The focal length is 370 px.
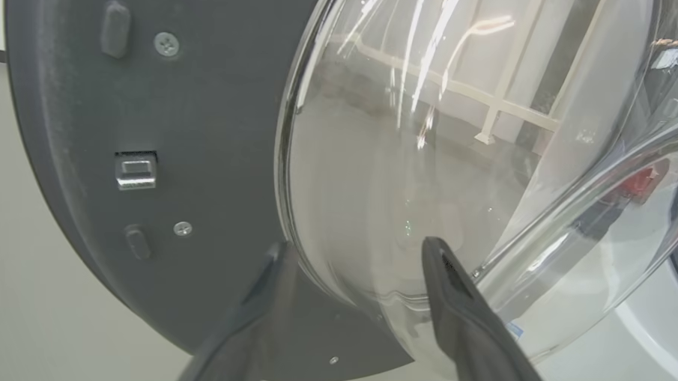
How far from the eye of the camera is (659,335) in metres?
0.379

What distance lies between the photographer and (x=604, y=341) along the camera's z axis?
0.407 m

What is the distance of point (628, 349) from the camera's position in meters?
0.392

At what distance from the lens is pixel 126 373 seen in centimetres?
47.2

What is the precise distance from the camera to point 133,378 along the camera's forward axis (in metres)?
0.470

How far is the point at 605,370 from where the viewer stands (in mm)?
418

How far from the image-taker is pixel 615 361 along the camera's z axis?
406mm

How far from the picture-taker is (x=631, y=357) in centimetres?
39.2
